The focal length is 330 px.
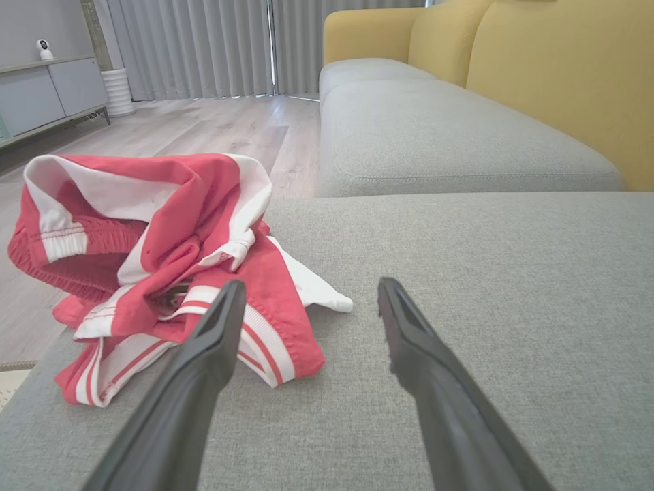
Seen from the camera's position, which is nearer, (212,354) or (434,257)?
(212,354)

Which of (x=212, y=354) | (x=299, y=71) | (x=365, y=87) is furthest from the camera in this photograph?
(x=299, y=71)

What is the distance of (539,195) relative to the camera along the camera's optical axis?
1.426 ft

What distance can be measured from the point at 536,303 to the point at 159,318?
268 millimetres

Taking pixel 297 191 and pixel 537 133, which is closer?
pixel 537 133

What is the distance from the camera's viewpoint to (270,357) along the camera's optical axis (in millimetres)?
189

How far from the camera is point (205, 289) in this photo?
19.5 cm

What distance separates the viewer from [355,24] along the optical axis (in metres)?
2.45

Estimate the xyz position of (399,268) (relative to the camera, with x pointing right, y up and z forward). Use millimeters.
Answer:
(63, -20, 296)

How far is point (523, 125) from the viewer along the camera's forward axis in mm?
786

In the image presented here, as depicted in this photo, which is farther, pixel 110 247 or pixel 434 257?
pixel 434 257

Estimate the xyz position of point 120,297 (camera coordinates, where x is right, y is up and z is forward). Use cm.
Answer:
(-12.1, -3.1, 18.8)

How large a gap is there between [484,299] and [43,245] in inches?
11.65

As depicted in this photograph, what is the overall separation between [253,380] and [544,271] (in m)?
0.25

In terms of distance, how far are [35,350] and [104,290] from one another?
27.52 inches

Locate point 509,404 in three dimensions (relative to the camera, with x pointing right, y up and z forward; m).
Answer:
(0.106, -0.092, 0.191)

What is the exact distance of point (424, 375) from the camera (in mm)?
75

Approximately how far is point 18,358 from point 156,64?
3591 millimetres

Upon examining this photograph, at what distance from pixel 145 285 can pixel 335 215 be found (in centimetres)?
24.7

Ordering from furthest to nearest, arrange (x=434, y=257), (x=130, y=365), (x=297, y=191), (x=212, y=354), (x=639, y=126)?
(x=297, y=191), (x=639, y=126), (x=434, y=257), (x=130, y=365), (x=212, y=354)

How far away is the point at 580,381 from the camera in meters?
0.20

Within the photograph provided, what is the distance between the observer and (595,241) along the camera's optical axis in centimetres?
31.9

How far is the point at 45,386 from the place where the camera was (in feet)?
0.73
